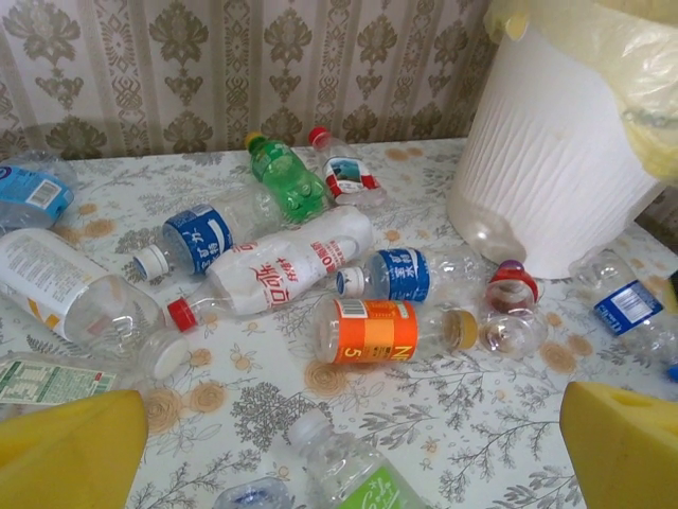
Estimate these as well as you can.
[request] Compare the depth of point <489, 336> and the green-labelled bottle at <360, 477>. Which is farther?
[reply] point <489, 336>
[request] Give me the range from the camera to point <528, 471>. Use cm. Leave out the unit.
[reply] 35.6
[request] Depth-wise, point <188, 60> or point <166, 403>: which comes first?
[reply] point <166, 403>
